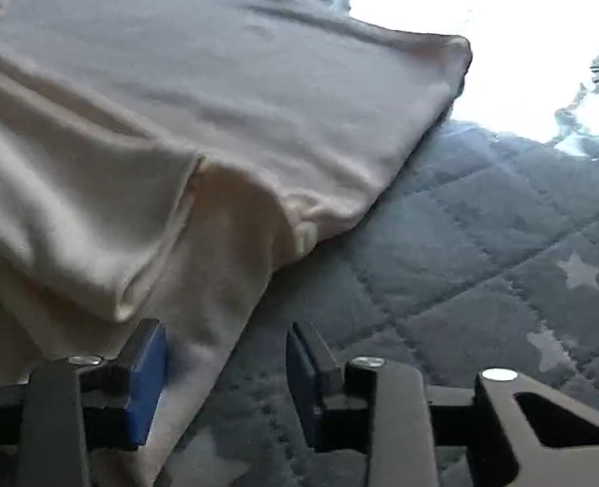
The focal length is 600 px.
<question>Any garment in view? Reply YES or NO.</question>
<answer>YES</answer>
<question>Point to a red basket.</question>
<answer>This photo doesn't show any red basket.</answer>
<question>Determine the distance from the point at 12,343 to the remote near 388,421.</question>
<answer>I don't see any remote in this image.</answer>
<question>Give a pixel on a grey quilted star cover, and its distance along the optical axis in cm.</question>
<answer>551,277, 24.0 centimeters</answer>
